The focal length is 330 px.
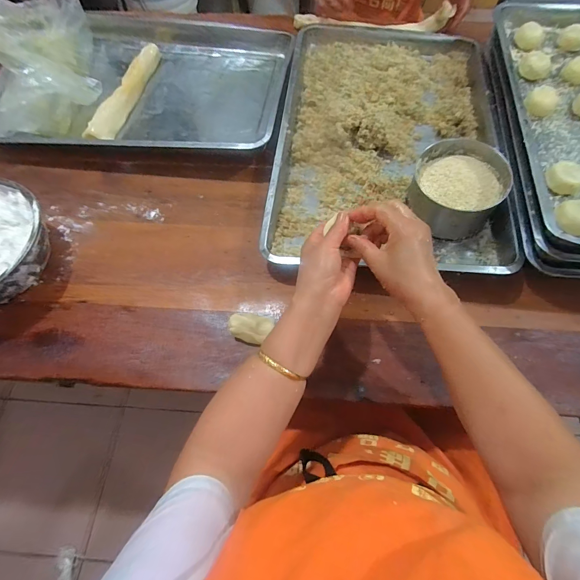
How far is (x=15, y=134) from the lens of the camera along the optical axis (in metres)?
0.706

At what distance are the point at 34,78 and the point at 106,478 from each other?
3.548 ft

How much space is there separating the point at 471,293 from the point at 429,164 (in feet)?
0.735

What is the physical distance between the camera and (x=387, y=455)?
437mm

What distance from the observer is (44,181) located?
66.7 centimetres

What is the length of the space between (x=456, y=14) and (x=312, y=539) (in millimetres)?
1015

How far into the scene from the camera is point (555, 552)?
0.733ft

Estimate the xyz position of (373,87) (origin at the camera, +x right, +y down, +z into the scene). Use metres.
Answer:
(0.170, -0.409, 0.664)

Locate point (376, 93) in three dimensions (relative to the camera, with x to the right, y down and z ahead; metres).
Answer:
(0.176, -0.395, 0.658)

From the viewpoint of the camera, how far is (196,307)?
52.3 centimetres

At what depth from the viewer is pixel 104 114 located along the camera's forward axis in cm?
69.1

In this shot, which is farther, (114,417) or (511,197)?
(114,417)

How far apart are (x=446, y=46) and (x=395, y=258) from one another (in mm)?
669

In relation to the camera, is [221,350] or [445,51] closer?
[221,350]

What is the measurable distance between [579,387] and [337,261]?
39.2 cm

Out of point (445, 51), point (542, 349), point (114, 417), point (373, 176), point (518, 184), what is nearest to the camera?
point (542, 349)

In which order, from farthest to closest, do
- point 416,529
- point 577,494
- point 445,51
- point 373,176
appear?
point 445,51 > point 373,176 > point 577,494 > point 416,529

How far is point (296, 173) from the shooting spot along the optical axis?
0.620 metres

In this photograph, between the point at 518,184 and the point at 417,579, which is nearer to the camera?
the point at 417,579

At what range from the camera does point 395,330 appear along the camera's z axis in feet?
1.593

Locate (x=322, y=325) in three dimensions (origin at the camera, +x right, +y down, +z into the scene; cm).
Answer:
(3.6, 3.9, 35.6)

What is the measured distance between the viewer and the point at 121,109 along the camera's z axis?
0.710 m

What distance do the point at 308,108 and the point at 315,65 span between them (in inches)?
5.32
